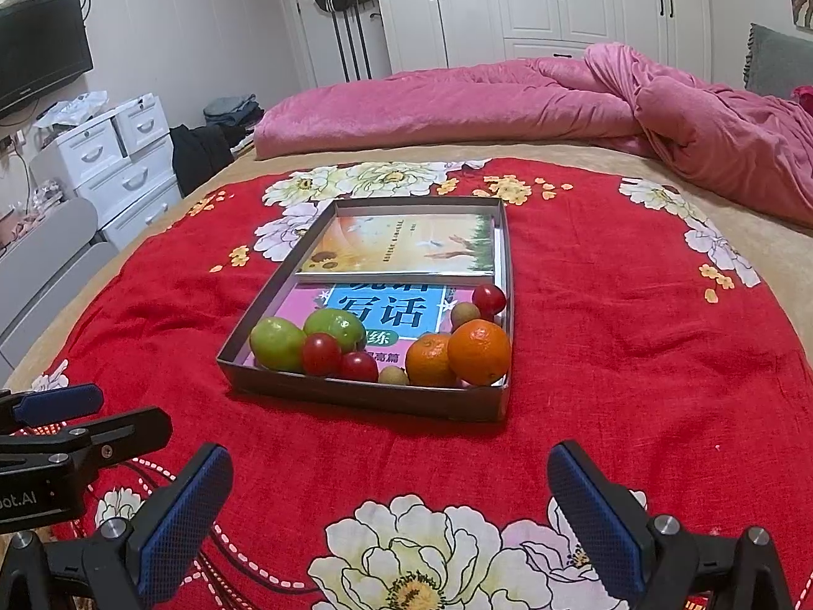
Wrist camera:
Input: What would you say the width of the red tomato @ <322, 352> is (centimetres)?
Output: 2.8 cm
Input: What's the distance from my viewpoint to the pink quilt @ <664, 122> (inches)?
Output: 18.5 in
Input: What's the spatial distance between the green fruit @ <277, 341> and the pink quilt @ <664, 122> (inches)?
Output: 28.0 in
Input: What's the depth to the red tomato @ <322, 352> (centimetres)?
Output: 25.7 cm
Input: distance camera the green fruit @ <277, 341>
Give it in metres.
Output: 0.265 m
